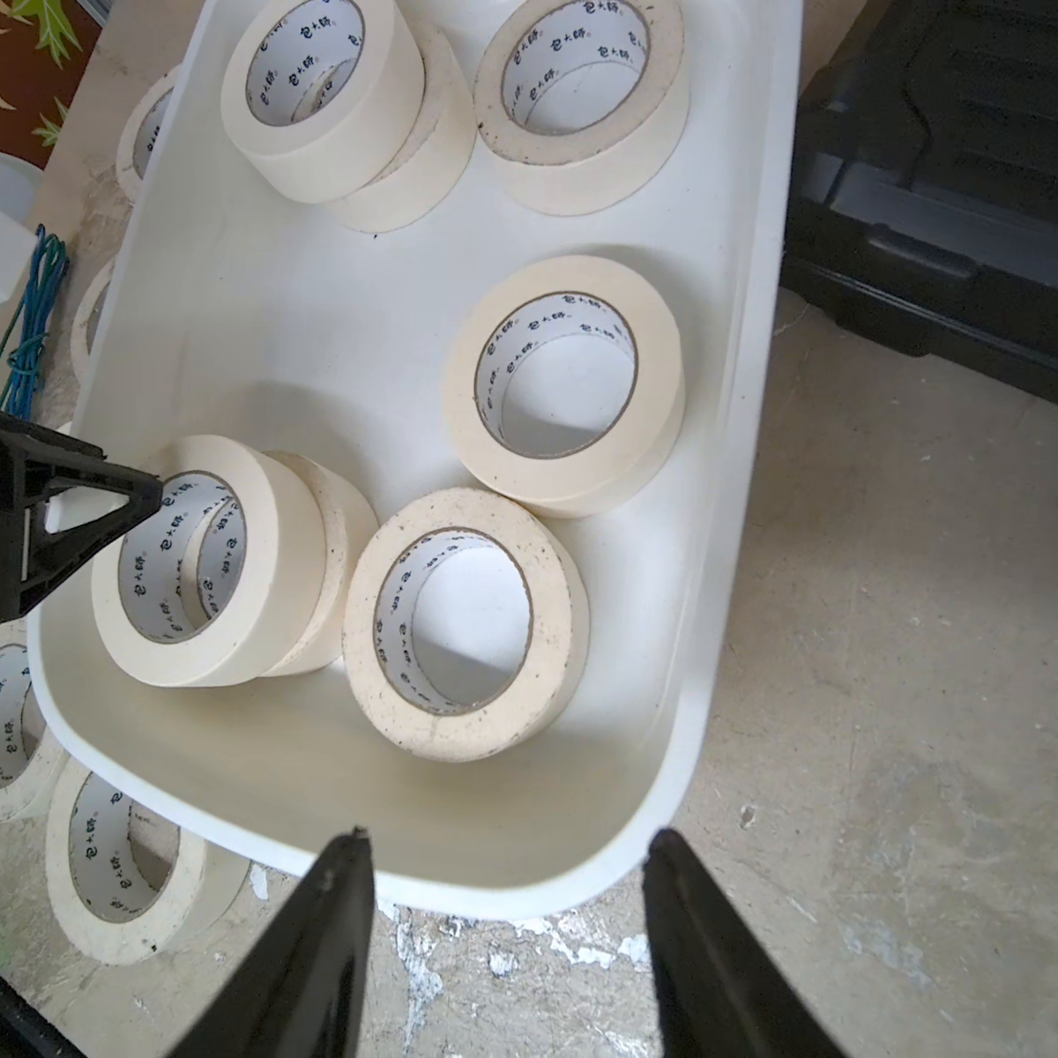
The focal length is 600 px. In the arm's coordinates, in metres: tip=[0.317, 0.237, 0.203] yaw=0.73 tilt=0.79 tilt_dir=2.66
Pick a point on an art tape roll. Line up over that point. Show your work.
Art tape roll: at (583, 97)
Spot straight below the gripper: (643, 762)
Offset right in the image ≈ -0.014 m
Offset up in the image ≈ 0.348 m
Image right, in the arm's axes = (cos(yaw), sin(yaw)) = (cos(0.73), sin(0.73)) = (0.745, 0.667)
Image up, in the arm's axes = (-sin(yaw), cos(yaw)) = (-0.667, 0.745)
Move = offset right * image right + offset up * image up = -0.014 * (0.745, 0.667) + 0.348 * (-0.667, 0.745) = (-0.243, 0.250) m
New position = tip + move = (0.317, 0.237) + (-0.243, 0.250) = (0.074, 0.487) m
Length of the move = sqrt((-0.243)^2 + 0.250^2) = 0.349 m
Lined up already (within 0.02 m)? 0.349 >= 0.02, so no
